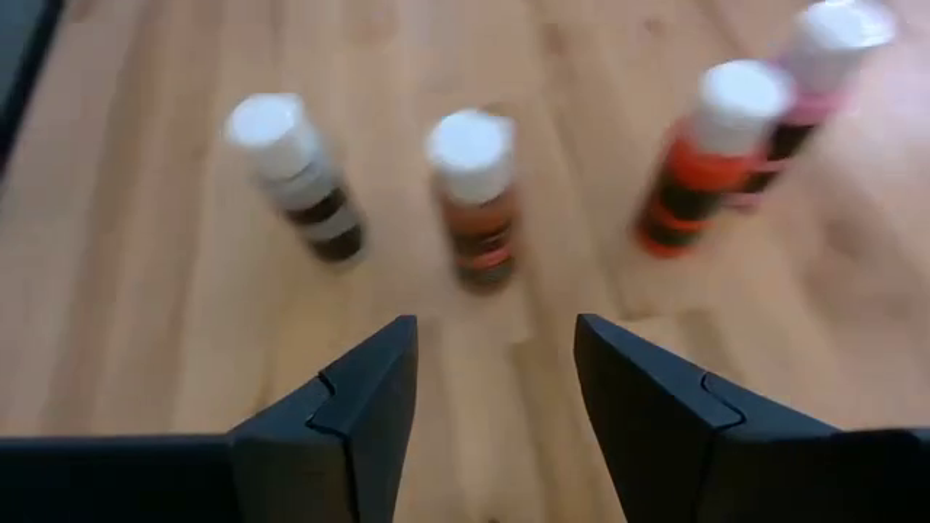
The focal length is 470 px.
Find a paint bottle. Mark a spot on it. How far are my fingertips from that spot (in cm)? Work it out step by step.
Where the fingertips would meet: pixel (508, 337), depth ≈ 10.9 cm
Paint bottle: pixel (272, 132), depth ≈ 17.5 cm
Forward = object depth - fingertip depth = 17.5 - 10.9 = 6.6 cm
Right of the fingertips ≈ -8.1 cm
Down from the fingertips ≈ -6.5 cm
Distance = √(forward² + right² + down²) = √(6.6² + (-8.1)² + (-6.5)²) = 12.3 cm
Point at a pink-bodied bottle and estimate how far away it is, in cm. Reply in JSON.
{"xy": [844, 29], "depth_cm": 16.5}
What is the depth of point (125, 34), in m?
0.369
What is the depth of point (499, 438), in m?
0.209
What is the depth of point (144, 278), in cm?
26.5
